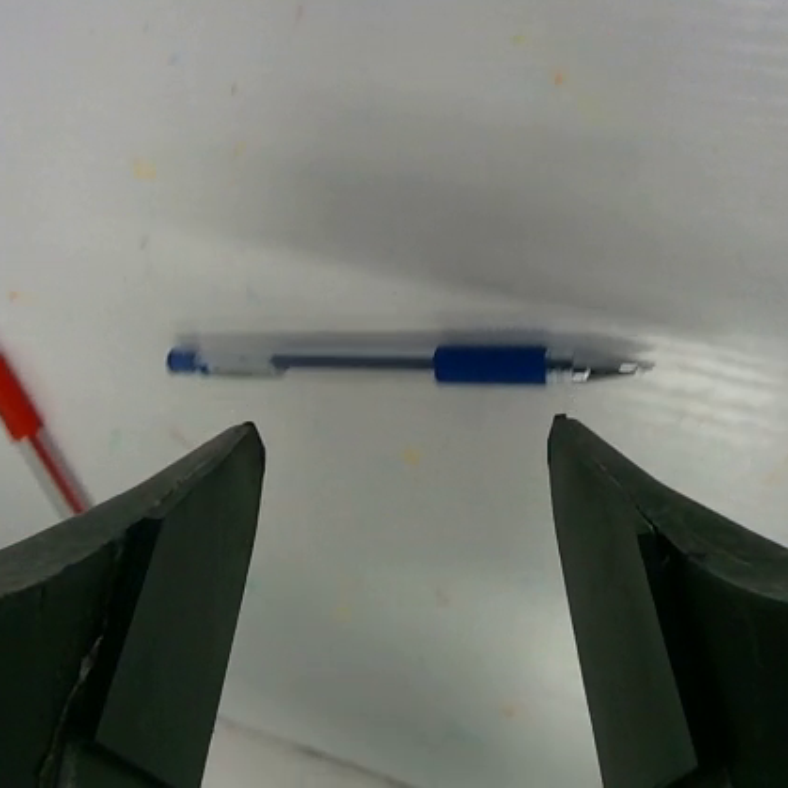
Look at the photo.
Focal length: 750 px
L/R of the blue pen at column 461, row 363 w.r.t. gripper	right
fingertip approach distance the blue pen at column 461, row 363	1.6 in
